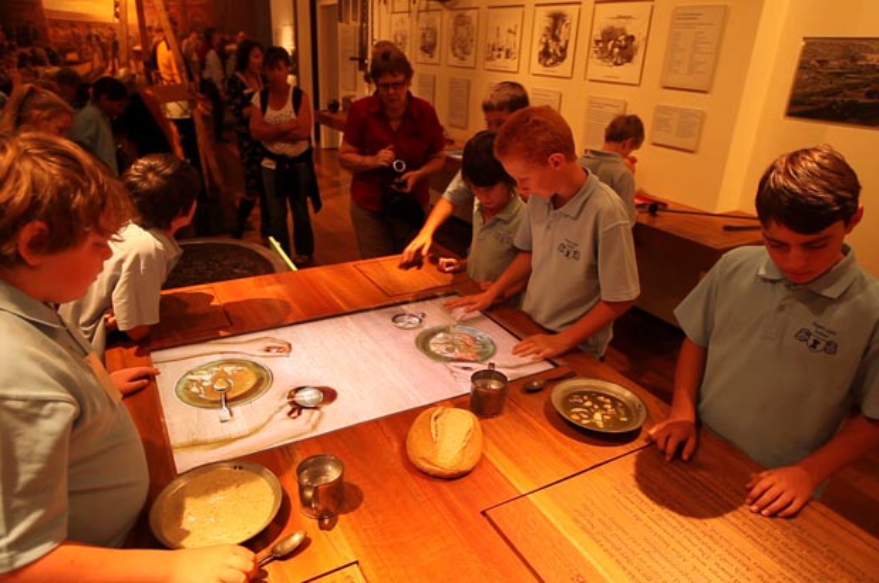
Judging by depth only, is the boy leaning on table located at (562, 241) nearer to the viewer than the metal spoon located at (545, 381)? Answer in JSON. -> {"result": false}
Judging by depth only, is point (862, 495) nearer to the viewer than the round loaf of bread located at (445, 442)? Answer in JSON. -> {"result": false}
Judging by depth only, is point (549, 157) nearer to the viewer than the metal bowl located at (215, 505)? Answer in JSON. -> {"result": false}
